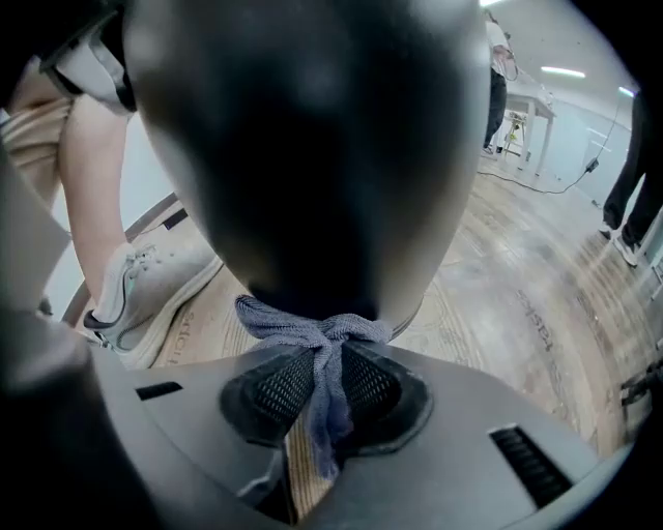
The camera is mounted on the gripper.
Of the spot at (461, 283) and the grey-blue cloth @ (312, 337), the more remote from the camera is the spot at (461, 283).
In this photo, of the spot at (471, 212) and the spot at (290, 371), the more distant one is the spot at (471, 212).
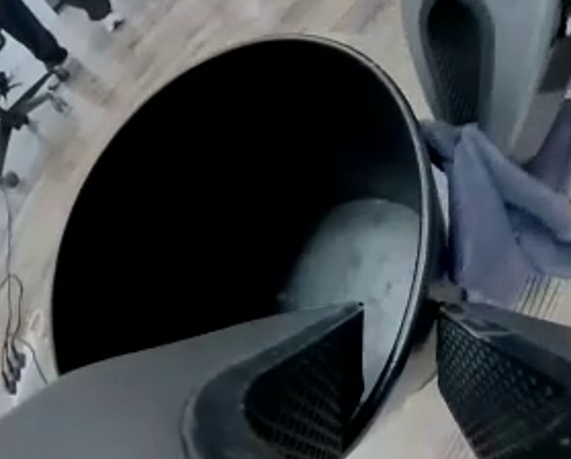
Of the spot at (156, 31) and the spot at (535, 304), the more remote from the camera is the spot at (156, 31).
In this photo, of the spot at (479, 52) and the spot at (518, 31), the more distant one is the spot at (479, 52).
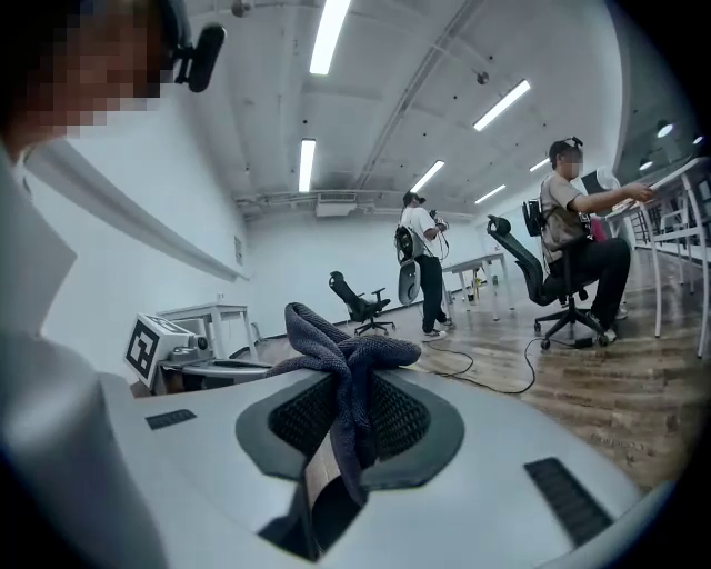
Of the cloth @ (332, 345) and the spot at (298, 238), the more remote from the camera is the spot at (298, 238).
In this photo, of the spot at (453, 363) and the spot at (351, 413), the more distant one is the spot at (453, 363).
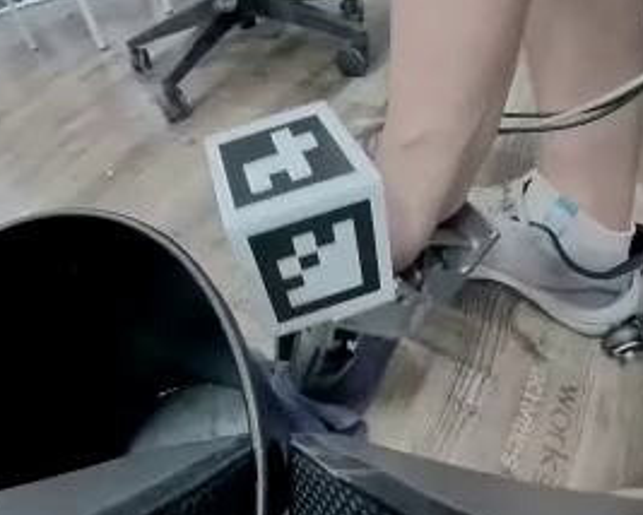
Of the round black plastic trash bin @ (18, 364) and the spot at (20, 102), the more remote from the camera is the spot at (20, 102).
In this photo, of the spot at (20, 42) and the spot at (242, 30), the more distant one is the spot at (20, 42).
